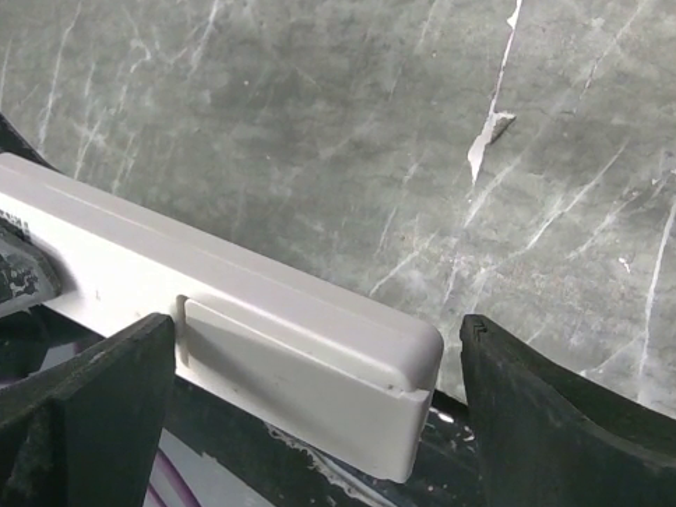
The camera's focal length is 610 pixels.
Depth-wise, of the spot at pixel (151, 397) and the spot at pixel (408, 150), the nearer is the spot at pixel (151, 397).
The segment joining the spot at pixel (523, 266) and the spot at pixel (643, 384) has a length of 0.065 meters.
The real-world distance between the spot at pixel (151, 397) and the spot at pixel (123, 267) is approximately 0.037 meters.
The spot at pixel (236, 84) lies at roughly 0.348 meters from the camera.
